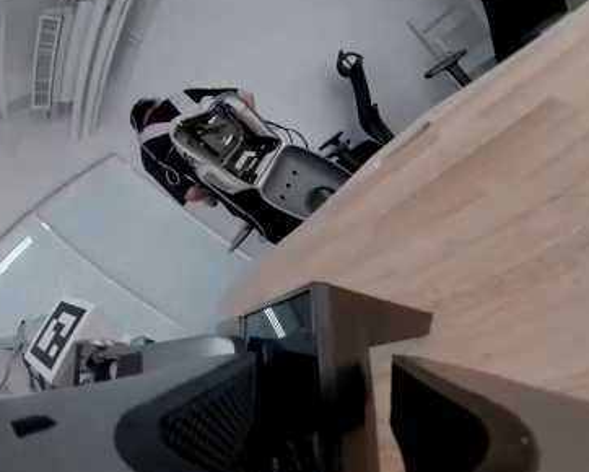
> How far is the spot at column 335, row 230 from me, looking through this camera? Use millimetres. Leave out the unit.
392
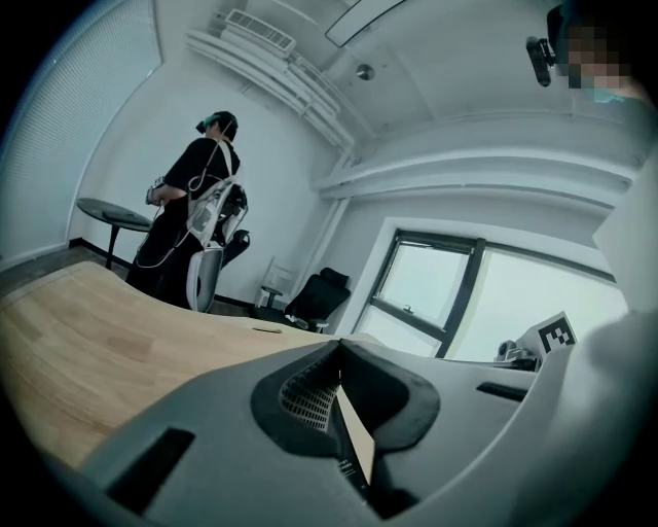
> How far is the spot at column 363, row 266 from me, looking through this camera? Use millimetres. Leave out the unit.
1649
